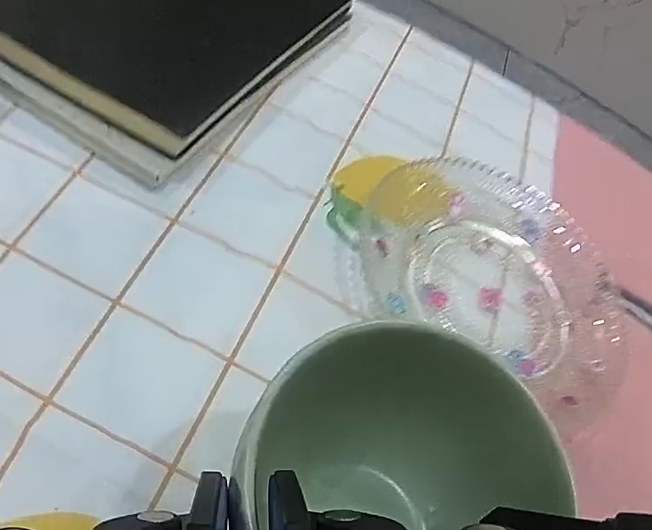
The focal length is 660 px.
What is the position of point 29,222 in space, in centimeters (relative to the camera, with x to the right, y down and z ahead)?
(-11.9, -1.9, 24.9)

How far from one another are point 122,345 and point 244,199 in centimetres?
9.4

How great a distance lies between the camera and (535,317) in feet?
1.038

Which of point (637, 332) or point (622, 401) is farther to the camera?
point (637, 332)

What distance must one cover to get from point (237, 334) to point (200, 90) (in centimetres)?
11.7

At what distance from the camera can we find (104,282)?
245mm

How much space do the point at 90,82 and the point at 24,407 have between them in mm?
146

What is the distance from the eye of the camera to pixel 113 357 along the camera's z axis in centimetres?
22.8

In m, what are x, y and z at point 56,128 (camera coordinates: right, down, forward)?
(-0.122, -0.065, 0.281)

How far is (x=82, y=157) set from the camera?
278 mm

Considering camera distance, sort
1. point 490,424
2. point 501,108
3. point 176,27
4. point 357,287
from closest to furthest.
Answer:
point 490,424, point 357,287, point 176,27, point 501,108

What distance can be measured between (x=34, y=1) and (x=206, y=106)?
109 mm

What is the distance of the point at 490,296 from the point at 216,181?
13.9cm

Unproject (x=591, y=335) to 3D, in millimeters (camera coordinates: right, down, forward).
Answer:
(139, 34, 324)

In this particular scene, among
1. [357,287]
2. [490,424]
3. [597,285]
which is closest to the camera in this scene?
[490,424]

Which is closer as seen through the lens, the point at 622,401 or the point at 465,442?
the point at 465,442

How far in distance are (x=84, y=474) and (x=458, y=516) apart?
4.77 inches

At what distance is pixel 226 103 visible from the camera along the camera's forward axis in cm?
29.4

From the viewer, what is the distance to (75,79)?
27.0cm

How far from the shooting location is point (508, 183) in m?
0.371

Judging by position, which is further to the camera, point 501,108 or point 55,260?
point 501,108

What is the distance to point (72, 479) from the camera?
19.6 cm

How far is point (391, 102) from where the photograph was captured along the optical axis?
0.380 metres
